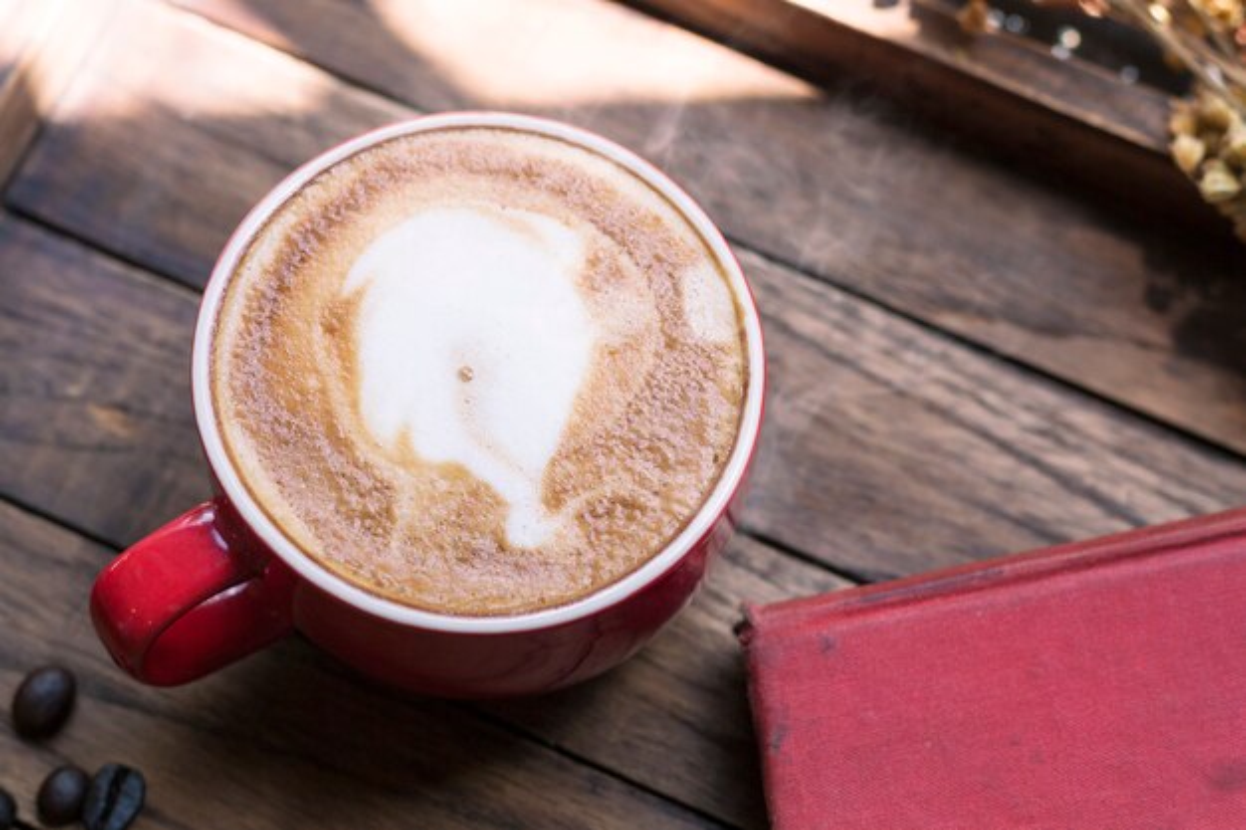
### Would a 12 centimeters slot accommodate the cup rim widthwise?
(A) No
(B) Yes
(B) Yes

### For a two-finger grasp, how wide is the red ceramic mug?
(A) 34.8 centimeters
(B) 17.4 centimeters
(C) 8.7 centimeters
(C) 8.7 centimeters

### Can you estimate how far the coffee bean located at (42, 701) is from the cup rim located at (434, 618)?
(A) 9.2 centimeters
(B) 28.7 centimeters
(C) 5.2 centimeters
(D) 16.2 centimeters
(A) 9.2 centimeters

